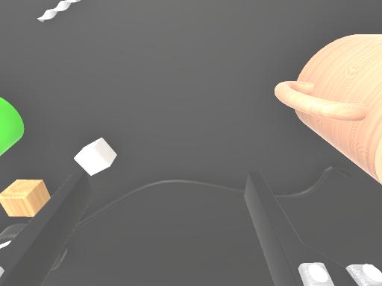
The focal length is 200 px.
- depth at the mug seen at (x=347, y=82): 12.5 cm
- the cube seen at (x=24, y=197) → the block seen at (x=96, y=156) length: 9.8 cm
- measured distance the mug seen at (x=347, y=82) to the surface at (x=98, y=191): 26.4 cm
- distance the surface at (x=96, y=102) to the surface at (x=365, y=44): 21.8 cm
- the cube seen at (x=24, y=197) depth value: 20.9 cm
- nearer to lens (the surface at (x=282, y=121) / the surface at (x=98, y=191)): The surface at (x=282, y=121)
